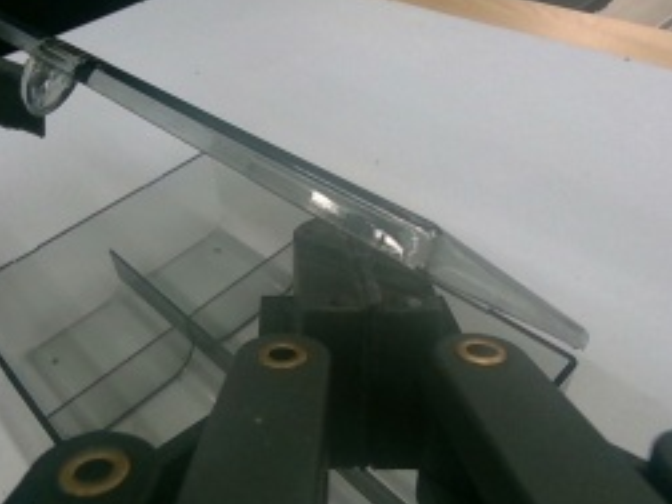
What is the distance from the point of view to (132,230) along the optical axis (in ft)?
0.830

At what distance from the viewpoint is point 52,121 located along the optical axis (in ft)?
1.276

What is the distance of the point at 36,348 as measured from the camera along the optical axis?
24.2cm

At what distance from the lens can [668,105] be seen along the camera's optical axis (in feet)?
1.139

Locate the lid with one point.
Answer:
(244,161)

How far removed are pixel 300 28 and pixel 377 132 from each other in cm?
17.0

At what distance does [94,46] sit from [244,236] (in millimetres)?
295

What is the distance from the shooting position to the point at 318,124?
0.361 m

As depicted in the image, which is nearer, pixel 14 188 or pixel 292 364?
pixel 292 364

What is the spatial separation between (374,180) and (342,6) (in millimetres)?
248

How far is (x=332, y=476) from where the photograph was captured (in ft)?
0.631

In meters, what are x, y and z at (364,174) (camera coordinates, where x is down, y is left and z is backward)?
(-0.042, -0.015, -0.320)

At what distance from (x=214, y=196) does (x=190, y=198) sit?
0.045ft

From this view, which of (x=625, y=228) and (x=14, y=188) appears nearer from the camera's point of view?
(x=625, y=228)

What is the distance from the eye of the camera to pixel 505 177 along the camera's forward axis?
12.17 inches

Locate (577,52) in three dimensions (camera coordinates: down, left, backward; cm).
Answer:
(-13.5, -16.2, -40.3)

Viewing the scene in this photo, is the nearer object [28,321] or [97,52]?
[28,321]

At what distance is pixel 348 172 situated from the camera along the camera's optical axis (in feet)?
1.057
